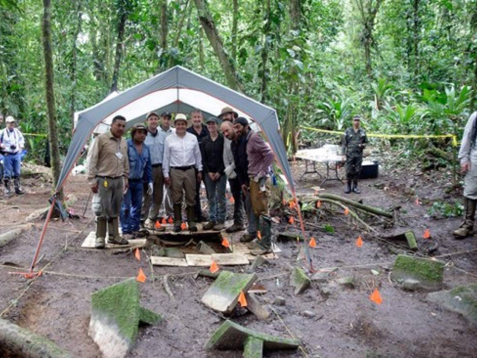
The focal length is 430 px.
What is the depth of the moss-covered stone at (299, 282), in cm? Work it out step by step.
Opposite edges: (296, 266), (296, 294)
True span ~ 30.8 cm
Apparent span = 294 - 266 = 28 px
Distance from the camera = focal length * true span / apparent span = 430 * 30.8 / 28 = 473.0 cm
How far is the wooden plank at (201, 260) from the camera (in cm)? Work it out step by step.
Opposite edges: (185, 259), (213, 260)
True span ~ 37.8 cm
Apparent span = sqrt((213 - 185)**2 + (260 - 259)**2) = 28 px
Distance from the camera = focal length * true span / apparent span = 430 * 37.8 / 28 = 580.5 cm
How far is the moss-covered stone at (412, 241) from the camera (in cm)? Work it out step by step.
Opposite edges: (408, 230), (415, 250)
True span ~ 29.9 cm
Apparent span = sqrt((415 - 408)**2 + (250 - 230)**2) = 21 px
Distance from the camera = focal length * true span / apparent span = 430 * 29.9 / 21 = 612.2 cm
